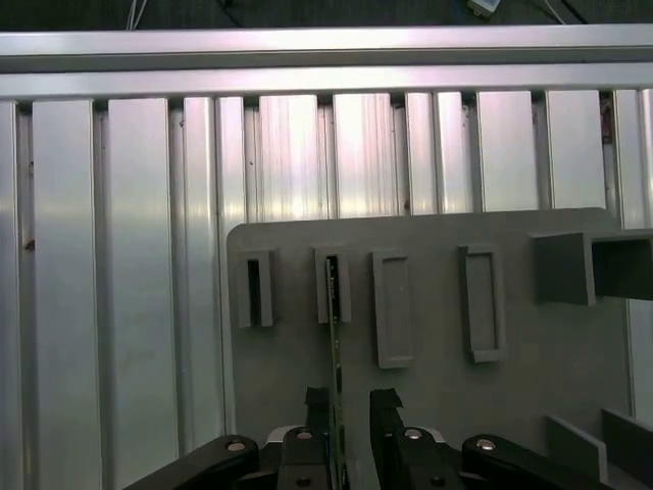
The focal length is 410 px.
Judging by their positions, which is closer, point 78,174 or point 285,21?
point 78,174

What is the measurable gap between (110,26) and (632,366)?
1285mm

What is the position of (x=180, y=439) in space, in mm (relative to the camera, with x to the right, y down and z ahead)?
(-75, 98, 209)

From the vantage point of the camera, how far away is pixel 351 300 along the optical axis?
0.676 feet

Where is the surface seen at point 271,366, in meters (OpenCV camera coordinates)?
(-0.027, 0.059, 0.205)

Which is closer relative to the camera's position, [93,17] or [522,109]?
[522,109]

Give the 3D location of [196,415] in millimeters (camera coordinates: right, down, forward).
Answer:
(-67, 86, 210)

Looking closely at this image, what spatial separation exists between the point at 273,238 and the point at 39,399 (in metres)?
0.147

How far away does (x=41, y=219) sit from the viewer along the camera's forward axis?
8.27 inches

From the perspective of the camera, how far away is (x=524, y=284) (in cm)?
21.1

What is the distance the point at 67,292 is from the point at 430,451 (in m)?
0.195

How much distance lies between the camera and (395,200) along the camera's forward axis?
0.218 metres

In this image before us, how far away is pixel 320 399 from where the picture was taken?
136 millimetres

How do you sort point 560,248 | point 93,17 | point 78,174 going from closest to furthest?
1. point 560,248
2. point 78,174
3. point 93,17

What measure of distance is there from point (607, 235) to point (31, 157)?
29.0cm

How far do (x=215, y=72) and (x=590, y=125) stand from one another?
0.685 feet

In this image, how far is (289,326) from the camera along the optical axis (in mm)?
205

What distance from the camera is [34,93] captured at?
0.691ft

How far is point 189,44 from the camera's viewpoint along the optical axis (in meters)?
0.214

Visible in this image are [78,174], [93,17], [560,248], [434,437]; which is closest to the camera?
[434,437]

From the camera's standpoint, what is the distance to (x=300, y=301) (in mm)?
205

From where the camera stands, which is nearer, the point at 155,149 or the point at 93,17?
the point at 155,149

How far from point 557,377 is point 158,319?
211 millimetres
